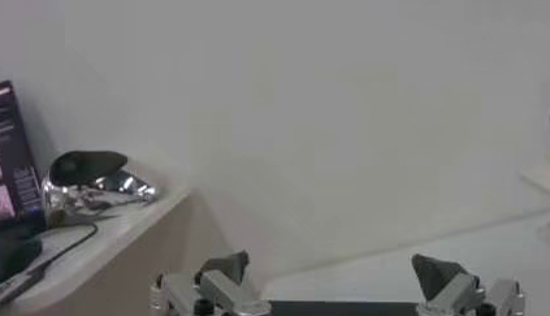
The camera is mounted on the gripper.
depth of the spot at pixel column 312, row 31 25.9 inches
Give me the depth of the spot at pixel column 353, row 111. 26.5 inches
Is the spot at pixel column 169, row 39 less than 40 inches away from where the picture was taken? Yes
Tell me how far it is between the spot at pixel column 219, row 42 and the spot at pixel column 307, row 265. 16.0 inches
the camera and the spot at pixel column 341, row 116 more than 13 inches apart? Yes
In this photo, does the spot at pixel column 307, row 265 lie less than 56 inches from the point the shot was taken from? Yes
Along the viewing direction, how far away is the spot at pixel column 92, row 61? 29.5 inches
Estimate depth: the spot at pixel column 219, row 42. 27.3 inches
